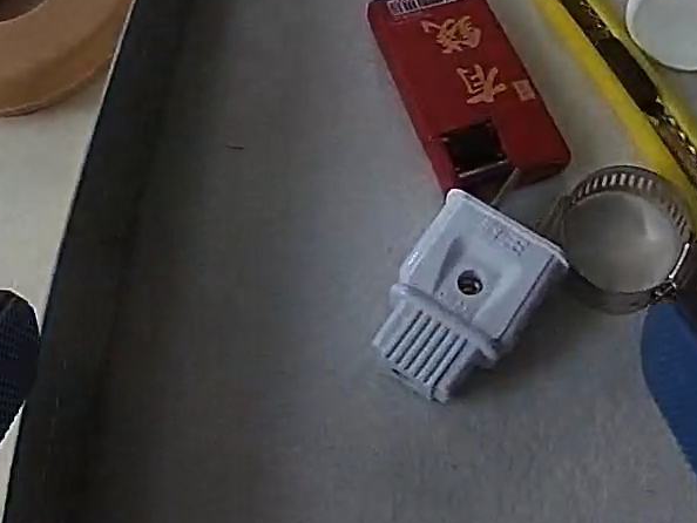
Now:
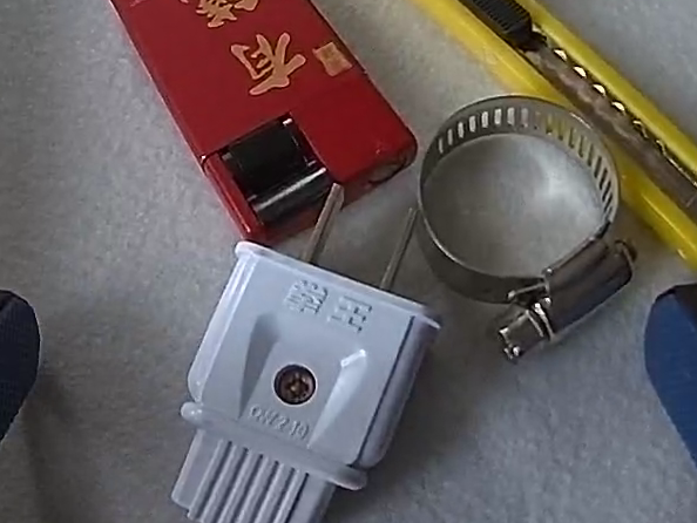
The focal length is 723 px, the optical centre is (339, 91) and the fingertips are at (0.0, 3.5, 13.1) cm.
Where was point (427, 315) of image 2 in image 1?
[562, 256]
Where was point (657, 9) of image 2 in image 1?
out of view
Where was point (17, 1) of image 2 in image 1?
[288, 2]
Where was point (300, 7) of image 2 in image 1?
[507, 52]
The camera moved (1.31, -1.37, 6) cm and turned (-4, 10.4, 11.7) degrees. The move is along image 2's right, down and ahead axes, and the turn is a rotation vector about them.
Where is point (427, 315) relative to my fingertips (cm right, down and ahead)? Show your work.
Same point in image 1: (562, 256)
Lens distortion: significant, but it mostly cancels in the depth
With the camera's turn undone = (562, 256) rotated by (4, -10.4, -11.7) degrees = (446, 165)
Shift in y = 165 − 315 = -150 px
Pixels from centre = 165 − 91 = 74 px
Depth = (focal length × move down − pixels from centre × move ahead) / shift = (723 × (-1.37) − 74 × 6) / (-150) = (-990.51 − 444) / (-150) = -1434.51 / (-150) = 9.6 cm
Right of the camera = (x − centre x) × depth / focal length = (427 − 339) × 9.6 / 723 = 1.2 cm
Down from the camera = (y − centre y) × depth / focal length = (315 − 91) × 9.6 / 723 = 3.0 cm
Offset = (right, down, depth) − fingertips = (1.2, 3.0, 9.6) − (0.0, 3.5, 13.1) = (1.2, -0.5, -3.5) cm
Is that point where the fingertips would close? maybe
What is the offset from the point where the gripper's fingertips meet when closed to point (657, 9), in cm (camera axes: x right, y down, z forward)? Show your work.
Same point in image 1: out of view, so can't triangulate
Depth ≈ 14.6 cm
Right of the camera ≈ 6.9 cm
Down from the camera ≈ -1.8 cm
Offset = (right, down, depth) − fingertips = (6.9, -1.8, 14.6) − (0.0, 3.5, 13.1) = (6.9, -5.3, 1.5) cm
Is that point where the fingertips would close? no
